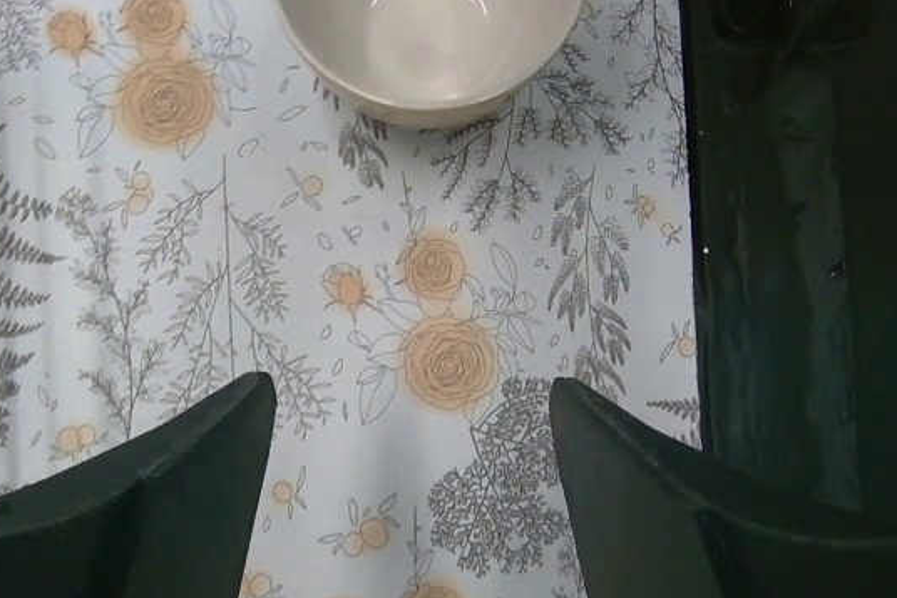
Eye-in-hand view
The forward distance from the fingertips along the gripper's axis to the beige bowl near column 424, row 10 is 22 cm.
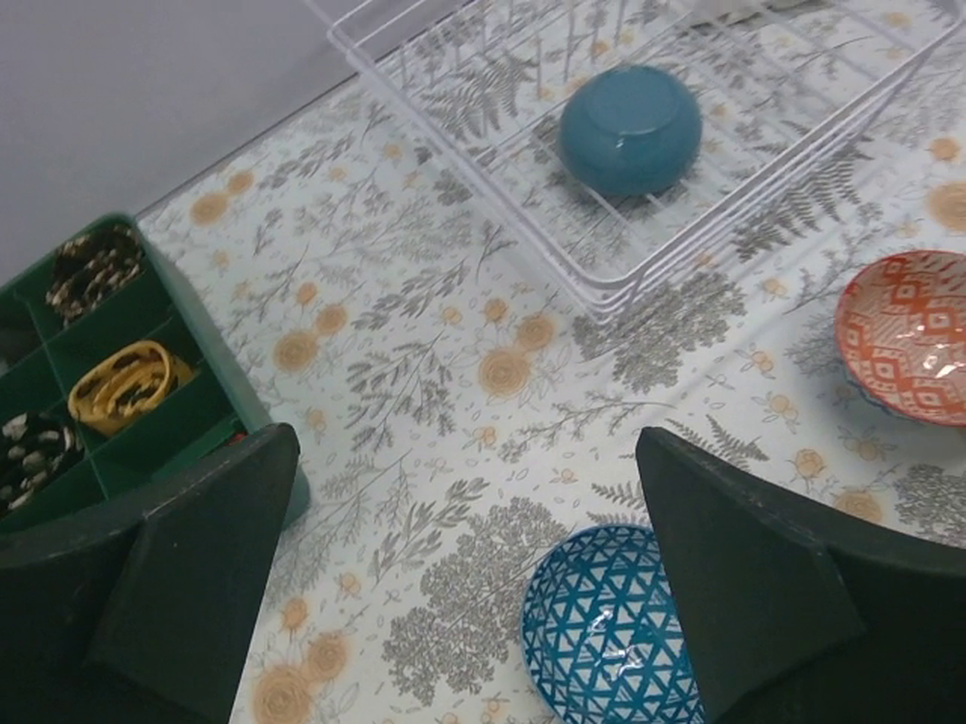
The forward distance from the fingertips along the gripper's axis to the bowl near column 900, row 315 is 20 cm.
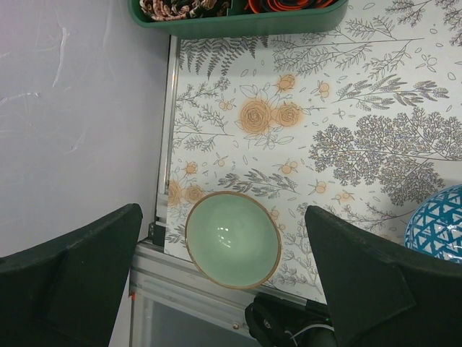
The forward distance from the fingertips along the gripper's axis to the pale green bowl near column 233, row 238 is 9 cm.
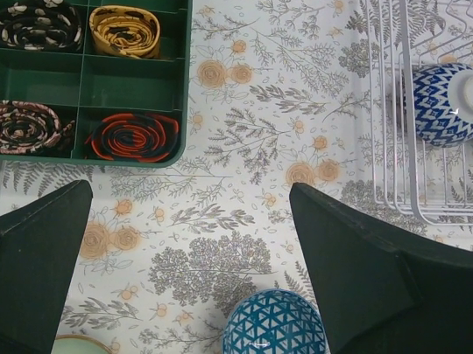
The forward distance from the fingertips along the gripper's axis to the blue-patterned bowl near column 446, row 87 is 24 cm.
